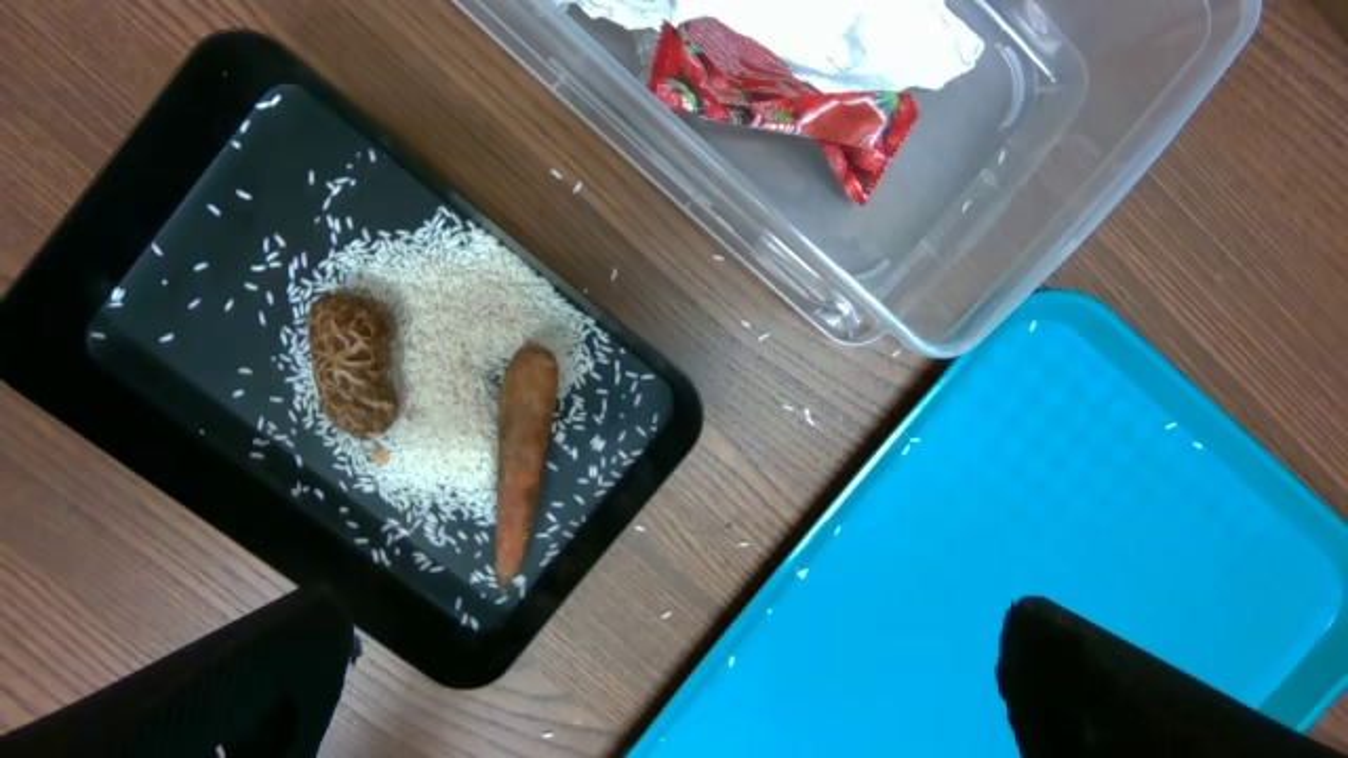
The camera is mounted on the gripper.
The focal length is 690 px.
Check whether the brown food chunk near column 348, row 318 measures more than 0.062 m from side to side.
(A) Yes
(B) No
B

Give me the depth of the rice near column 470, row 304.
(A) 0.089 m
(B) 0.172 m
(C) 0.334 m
C

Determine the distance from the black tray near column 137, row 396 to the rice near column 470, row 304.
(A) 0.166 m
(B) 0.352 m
A

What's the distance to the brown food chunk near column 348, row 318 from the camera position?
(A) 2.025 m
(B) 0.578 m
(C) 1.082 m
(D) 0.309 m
D

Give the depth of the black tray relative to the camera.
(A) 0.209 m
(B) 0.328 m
B

